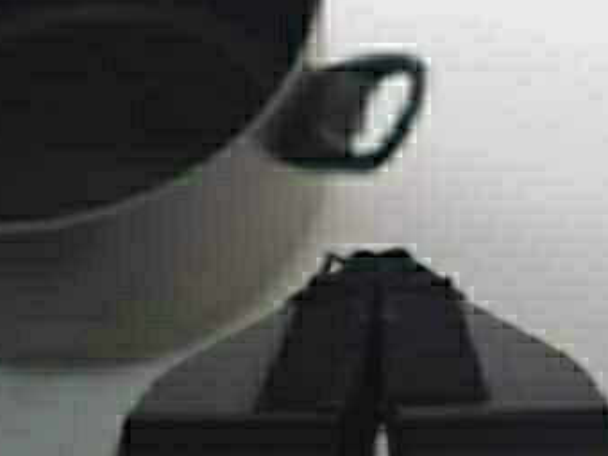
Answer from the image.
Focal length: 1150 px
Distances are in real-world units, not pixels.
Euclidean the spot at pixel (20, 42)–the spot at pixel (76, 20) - 3.5 centimeters
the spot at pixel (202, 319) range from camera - 57.7 centimeters
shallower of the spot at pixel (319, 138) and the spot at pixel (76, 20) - the spot at pixel (319, 138)
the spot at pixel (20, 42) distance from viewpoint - 70.7 centimeters
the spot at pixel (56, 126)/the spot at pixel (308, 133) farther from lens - the spot at pixel (56, 126)
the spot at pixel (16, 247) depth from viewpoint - 48.8 centimeters
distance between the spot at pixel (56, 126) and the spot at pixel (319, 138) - 21.1 centimeters
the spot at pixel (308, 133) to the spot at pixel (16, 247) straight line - 13.7 centimeters
